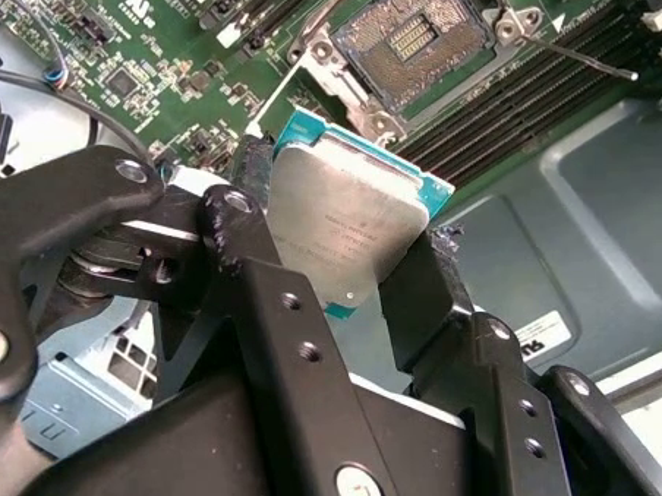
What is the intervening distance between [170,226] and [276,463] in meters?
0.055

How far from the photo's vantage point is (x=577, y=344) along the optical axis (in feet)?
0.707

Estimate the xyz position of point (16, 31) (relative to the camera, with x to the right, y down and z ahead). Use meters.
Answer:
(-0.148, -0.102, 0.262)

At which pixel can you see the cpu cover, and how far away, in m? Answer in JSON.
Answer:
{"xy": [334, 82], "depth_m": 0.272}

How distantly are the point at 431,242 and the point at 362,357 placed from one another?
154mm

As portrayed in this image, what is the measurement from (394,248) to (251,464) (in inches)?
3.49

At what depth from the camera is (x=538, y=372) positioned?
219 millimetres

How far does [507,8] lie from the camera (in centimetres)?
26.2

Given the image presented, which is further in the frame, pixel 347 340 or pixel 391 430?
pixel 347 340

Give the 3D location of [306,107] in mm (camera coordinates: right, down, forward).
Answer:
(-12, -70, 289)

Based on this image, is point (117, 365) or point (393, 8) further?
point (117, 365)

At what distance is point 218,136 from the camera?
0.295 meters

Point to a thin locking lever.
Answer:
[583,56]

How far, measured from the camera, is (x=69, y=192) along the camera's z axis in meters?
0.091

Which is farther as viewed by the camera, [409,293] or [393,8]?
[393,8]

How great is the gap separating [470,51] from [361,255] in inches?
6.52

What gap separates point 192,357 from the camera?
0.316 feet

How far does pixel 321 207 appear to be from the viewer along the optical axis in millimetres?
144

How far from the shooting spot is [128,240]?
0.102 meters
